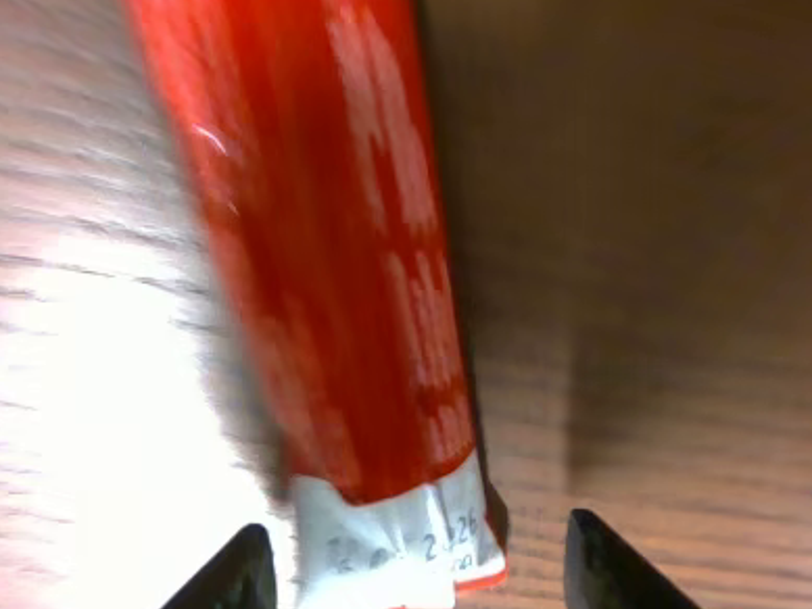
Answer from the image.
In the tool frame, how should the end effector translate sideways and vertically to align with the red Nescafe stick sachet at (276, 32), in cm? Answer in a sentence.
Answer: The in-plane displacement from the gripper axis to the red Nescafe stick sachet at (276, 32) amounts to 1.3 cm to the left and 7.0 cm up.
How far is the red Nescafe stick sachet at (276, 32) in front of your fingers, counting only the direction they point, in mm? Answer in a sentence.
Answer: The gripper's remaining advance to be level with the red Nescafe stick sachet at (276, 32) is 6 mm.
